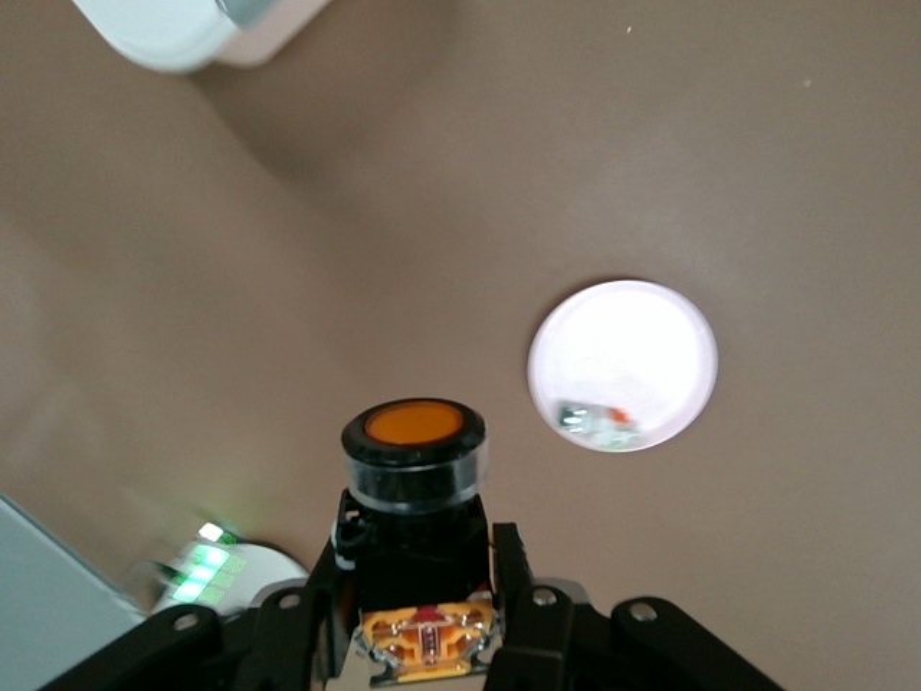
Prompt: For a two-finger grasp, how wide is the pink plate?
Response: ~19.2 cm

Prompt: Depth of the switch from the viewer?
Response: ~12.2 cm

